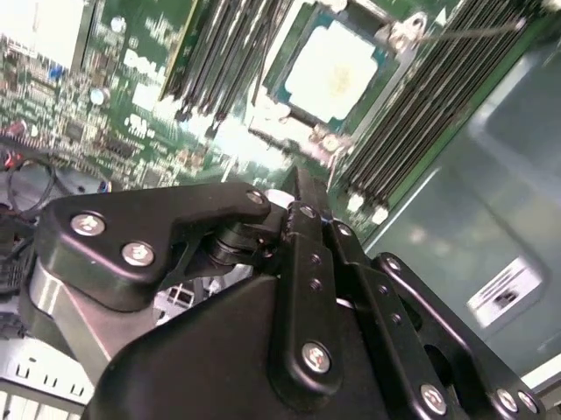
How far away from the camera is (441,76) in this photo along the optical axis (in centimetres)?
20.6

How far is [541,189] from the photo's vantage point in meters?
0.153

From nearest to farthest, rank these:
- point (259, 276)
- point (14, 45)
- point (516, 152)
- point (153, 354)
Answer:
point (153, 354), point (259, 276), point (516, 152), point (14, 45)

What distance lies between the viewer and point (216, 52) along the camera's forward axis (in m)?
0.204

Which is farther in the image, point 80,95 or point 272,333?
point 80,95

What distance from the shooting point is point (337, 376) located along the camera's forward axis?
0.064 meters

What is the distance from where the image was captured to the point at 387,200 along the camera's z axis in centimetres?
24.3

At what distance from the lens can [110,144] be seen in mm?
238

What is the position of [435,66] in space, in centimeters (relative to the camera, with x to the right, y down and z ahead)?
(9.2, -8.4, 20.4)

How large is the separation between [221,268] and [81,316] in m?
0.049

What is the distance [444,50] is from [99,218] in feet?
0.677

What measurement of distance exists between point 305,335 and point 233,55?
0.181 meters

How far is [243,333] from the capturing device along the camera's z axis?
0.233 ft

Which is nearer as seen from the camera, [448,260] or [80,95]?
[448,260]

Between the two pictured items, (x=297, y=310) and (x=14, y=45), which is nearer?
(x=297, y=310)

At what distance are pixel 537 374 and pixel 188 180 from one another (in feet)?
0.712

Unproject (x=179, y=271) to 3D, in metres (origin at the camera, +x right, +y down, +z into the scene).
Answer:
(-0.029, 0.018, 0.100)

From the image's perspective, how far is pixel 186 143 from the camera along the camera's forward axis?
23.6 centimetres

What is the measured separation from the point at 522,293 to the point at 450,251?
0.049 m

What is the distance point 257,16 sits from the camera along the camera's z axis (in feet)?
0.637

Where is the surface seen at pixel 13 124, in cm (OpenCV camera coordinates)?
(-17.9, -5.6, 23.2)

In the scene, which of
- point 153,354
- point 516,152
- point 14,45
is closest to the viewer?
point 153,354
